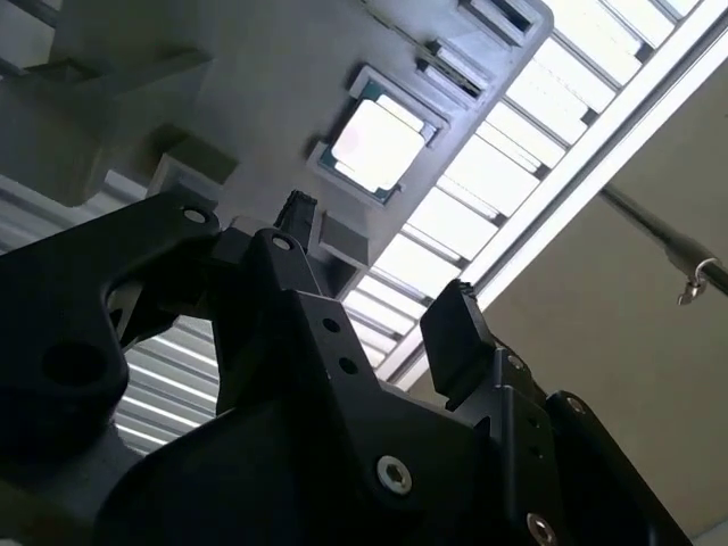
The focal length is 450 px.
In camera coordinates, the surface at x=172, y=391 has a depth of 37.9 centimeters.
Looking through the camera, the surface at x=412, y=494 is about 6.1 centimeters away.
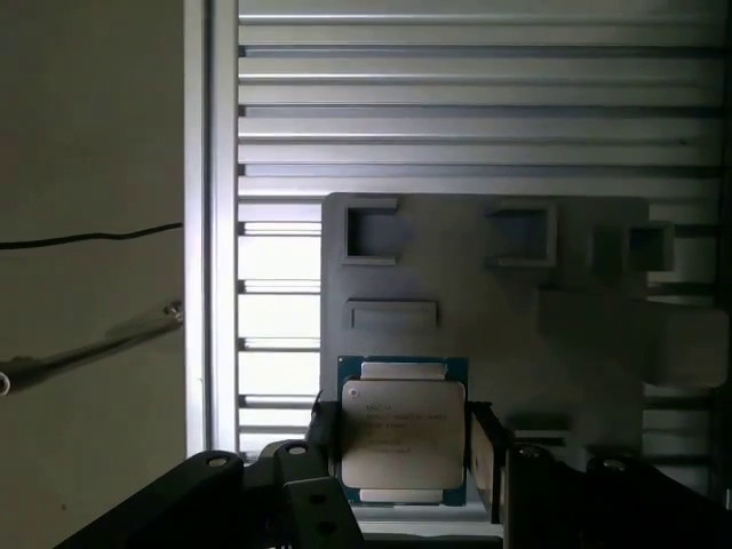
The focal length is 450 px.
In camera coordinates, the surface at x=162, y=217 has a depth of 112.5 centimeters.
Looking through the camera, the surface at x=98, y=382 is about 114.6 centimeters away.
